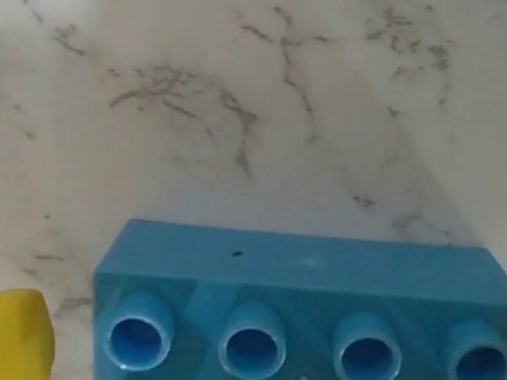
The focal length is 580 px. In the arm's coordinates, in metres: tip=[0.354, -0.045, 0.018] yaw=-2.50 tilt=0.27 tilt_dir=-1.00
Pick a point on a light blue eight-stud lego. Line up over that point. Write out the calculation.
Light blue eight-stud lego: pixel (309, 368)
Where the gripper would land: (283, 324)
Offset right in the picture: about 0.004 m
Offset up in the picture: about 0.001 m
Picture right, in the arm's axes = (cos(yaw), sin(yaw)) = (cos(-2.50), sin(-2.50)) = (-0.801, -0.598)
Picture up, in the arm's axes = (-sin(yaw), cos(yaw)) = (0.598, -0.801)
Move = offset right * picture right + offset up * picture up = 0.004 * (-0.801, -0.598) + 0.001 * (0.598, -0.801) = (-0.003, -0.003) m
Goal = tip + move = (0.354, -0.045) + (-0.003, -0.003) = (0.351, -0.048) m
Length of the move = sqrt((-0.003)^2 + (-0.003)^2) = 0.004 m
Lined up before moving (within 0.02 m)? 0.004 < 0.02, so yes
